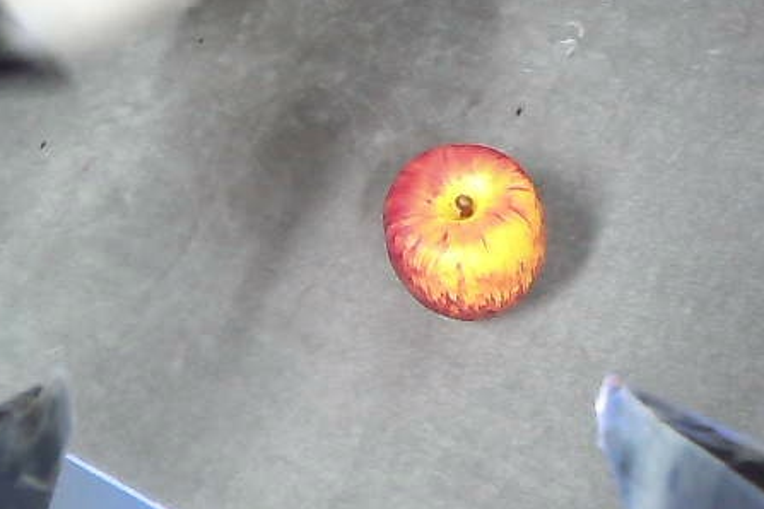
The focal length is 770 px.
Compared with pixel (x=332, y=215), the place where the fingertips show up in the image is lower.
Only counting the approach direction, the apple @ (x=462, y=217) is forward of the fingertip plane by 18.7 centimeters.
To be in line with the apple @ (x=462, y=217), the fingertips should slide 5.0 centimeters right.
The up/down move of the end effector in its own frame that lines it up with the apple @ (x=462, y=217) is 3.0 centimeters down.
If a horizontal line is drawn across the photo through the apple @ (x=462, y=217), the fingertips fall below it.
